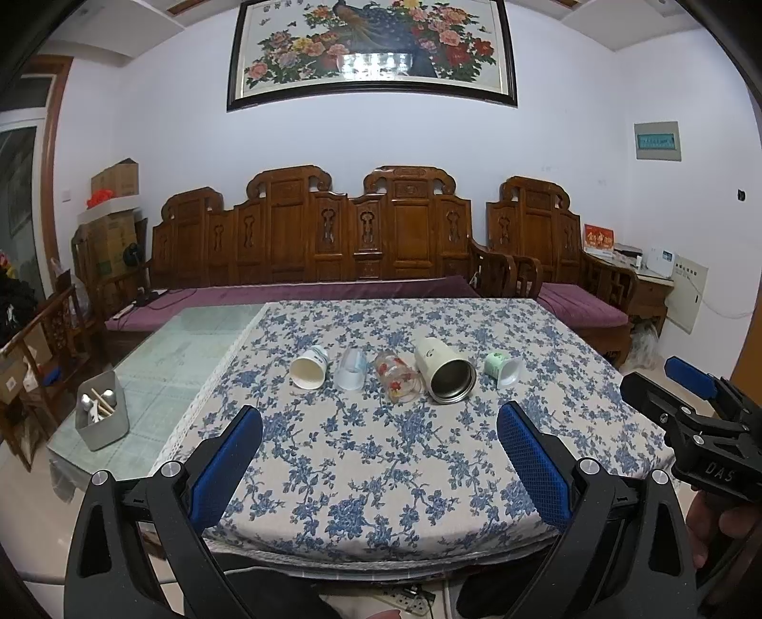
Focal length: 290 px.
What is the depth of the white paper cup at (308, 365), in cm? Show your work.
Actual span ≈ 7.0 cm
Edges: (299, 355), (323, 384)
Span in pixels = √((323 − 299)² + (384 − 355)²) = 38 px
Distance from the camera = focal length × actual span / span in pixels = 290 × 7.0 / 38 = 53.4 cm
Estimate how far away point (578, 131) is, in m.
1.341
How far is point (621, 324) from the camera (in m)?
1.095
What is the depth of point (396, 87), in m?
1.301
